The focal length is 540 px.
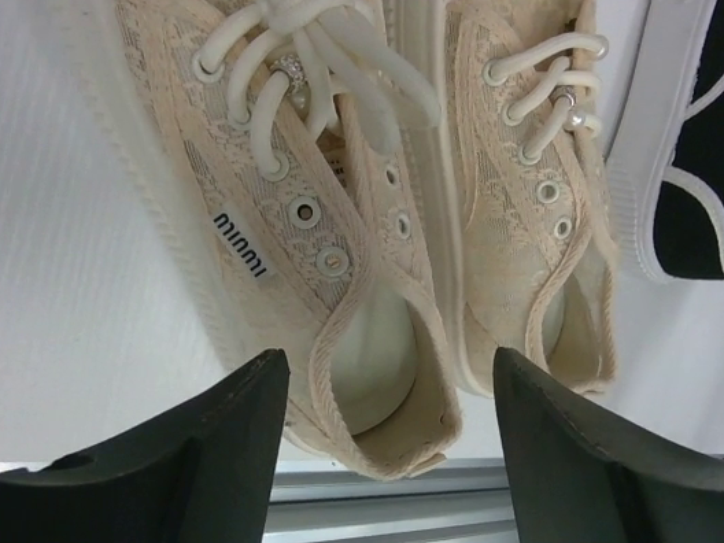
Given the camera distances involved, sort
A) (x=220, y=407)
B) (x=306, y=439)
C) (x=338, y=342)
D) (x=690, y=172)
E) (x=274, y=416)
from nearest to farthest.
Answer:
1. (x=220, y=407)
2. (x=274, y=416)
3. (x=338, y=342)
4. (x=306, y=439)
5. (x=690, y=172)

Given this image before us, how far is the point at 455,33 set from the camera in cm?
18.9

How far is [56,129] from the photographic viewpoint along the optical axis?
0.180 metres

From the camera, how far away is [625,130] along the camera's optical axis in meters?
0.304

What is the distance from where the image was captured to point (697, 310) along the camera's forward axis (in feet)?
1.404

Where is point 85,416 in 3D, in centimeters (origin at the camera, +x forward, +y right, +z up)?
(21.1, -10.8, -5.7)

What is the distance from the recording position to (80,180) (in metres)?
0.188

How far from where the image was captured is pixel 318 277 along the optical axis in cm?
15.6

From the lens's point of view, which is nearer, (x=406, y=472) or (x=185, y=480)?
(x=185, y=480)

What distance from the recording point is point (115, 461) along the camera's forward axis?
0.233ft

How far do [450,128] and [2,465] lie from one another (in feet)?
0.690

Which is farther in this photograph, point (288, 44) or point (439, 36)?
point (439, 36)

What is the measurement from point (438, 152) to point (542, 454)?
0.139m

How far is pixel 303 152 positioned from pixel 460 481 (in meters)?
0.269

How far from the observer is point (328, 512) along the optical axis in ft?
0.957

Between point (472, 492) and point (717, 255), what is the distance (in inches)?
8.23

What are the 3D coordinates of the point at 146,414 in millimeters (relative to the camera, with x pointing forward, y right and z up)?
(223, -90, -60)

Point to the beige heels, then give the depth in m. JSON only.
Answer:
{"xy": [402, 436], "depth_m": 0.189}
